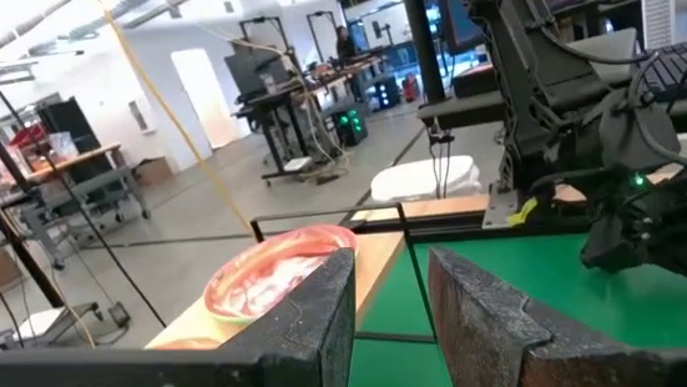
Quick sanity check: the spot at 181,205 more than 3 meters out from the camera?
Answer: Yes.
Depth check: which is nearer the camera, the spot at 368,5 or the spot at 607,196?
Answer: It's the spot at 607,196.
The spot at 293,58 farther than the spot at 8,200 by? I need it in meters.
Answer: Roughly 1.94 meters farther from the camera.
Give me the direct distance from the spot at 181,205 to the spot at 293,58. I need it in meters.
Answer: Roughly 2.18 meters.
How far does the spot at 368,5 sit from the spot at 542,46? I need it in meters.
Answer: Roughly 5.34 meters in a straight line.
